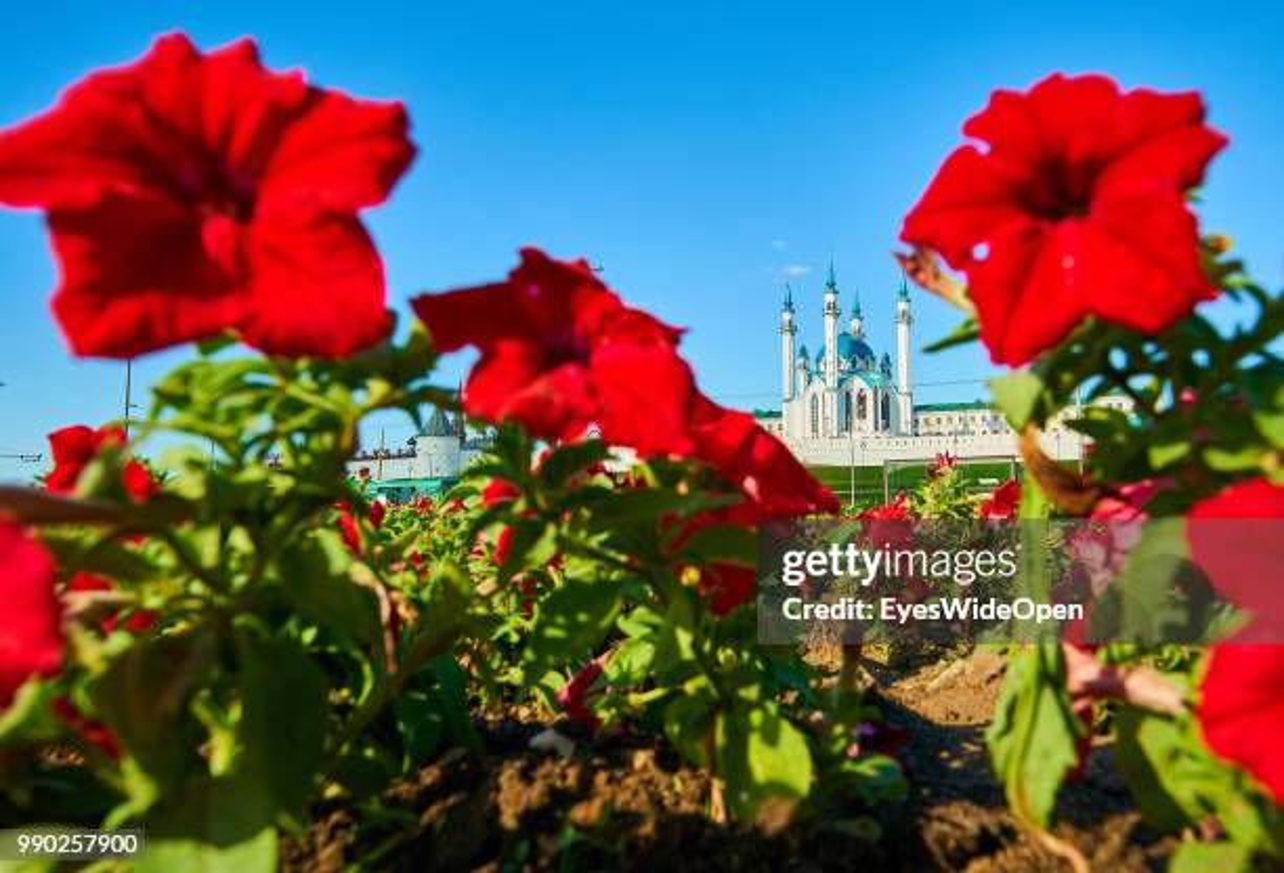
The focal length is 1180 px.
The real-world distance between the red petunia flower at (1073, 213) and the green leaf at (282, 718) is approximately 23.9 cm.
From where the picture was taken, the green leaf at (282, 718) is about 29.8 cm away.
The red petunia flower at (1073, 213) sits 30.1 cm from the camera.
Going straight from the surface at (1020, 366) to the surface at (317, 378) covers 17.9 cm.
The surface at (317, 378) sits 30.0 cm from the camera.
